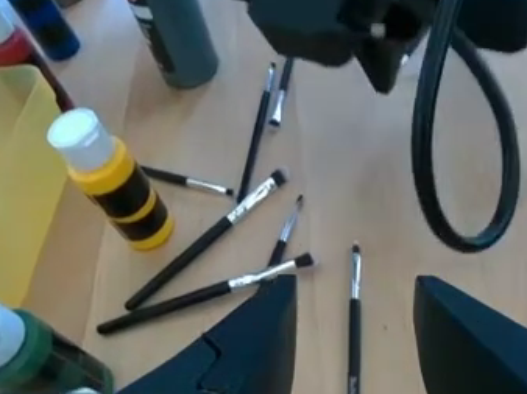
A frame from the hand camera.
(1) If the gripper ignored the item closer to the image's bottom edge, which of the scattered brushes or the yellow-and-black small bottle at (109, 178) would it pick?
Solution: The yellow-and-black small bottle
(2) A horizontal scan of the image sees the yellow-and-black small bottle at (109, 178) before the scattered brushes. At which edge, right or left, does the scan finish?
Solution: Right
(3) Viewing this photo upside down, on which side of the scattered brushes does the yellow-and-black small bottle at (109, 178) appear: right or left?
Solution: Right
